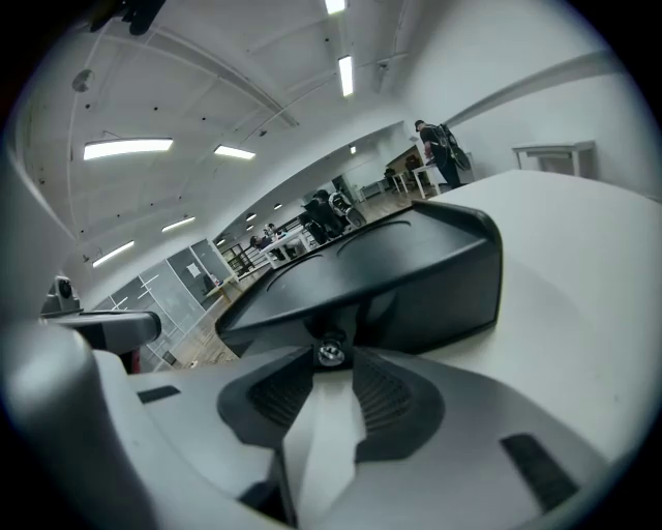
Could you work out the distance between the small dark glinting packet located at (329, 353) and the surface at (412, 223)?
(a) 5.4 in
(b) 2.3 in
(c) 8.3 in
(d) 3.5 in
(a) 5.4 in
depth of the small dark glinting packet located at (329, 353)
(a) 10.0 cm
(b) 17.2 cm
(a) 10.0 cm
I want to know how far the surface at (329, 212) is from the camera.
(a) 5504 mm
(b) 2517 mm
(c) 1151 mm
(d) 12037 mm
(b) 2517 mm
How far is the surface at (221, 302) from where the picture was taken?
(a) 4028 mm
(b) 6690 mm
(a) 4028 mm
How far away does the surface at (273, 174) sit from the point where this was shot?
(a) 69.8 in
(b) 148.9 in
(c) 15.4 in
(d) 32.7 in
(b) 148.9 in
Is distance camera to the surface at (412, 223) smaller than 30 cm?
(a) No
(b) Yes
(b) Yes
